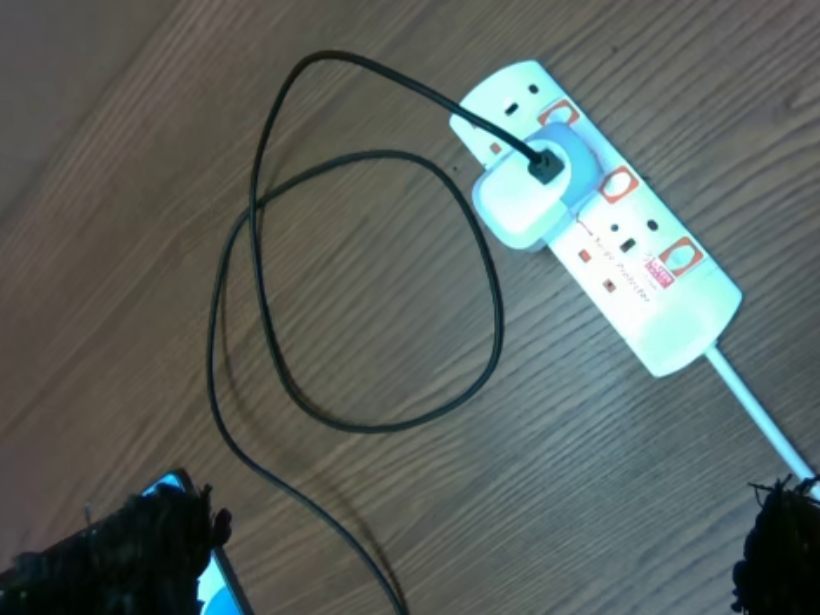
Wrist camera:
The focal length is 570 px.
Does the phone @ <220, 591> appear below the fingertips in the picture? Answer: Yes.
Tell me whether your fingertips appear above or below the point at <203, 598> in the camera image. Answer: The fingertips appear above the point at <203, 598> in the camera image.
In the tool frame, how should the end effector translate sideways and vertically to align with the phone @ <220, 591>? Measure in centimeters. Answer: It's 20.7 centimeters left and 30.8 centimeters down.
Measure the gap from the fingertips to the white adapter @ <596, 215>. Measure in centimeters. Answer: Estimated at 25.2 centimeters.
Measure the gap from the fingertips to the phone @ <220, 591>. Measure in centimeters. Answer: Estimated at 43.8 centimeters.
